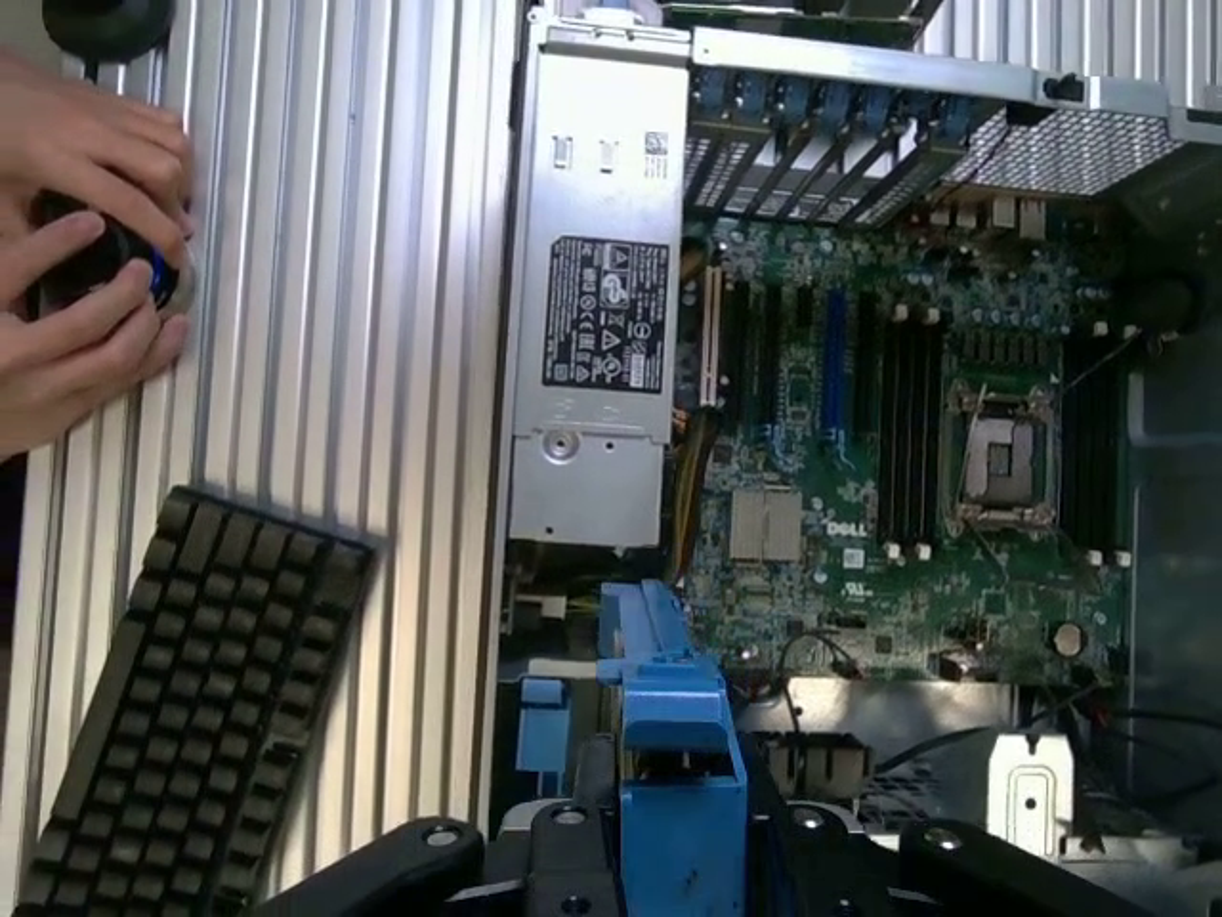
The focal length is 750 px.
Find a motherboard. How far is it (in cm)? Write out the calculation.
Position in the image: (913, 497)
Endpoints: (901, 677), (909, 228)
Size in pixels = sqrt((909 - 901)^2 + (677 - 228)^2) = 449 px
Physical size: about 28.8 cm
Depth = focal length * physical size / size in pixels = 750 * 28.8 / 449 = 48.1 cm
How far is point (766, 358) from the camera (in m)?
0.47
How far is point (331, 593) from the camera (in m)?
0.44
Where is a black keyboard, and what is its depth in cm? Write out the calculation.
Position in the image: (226, 650)
Endpoints: (95, 692), (301, 769)
Size in pixels = sqrt((301 - 95)^2 + (769 - 692)^2) = 220 px
Physical size: about 12.2 cm
Depth = focal length * physical size / size in pixels = 750 * 12.2 / 220 = 41.6 cm
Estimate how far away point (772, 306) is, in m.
0.47
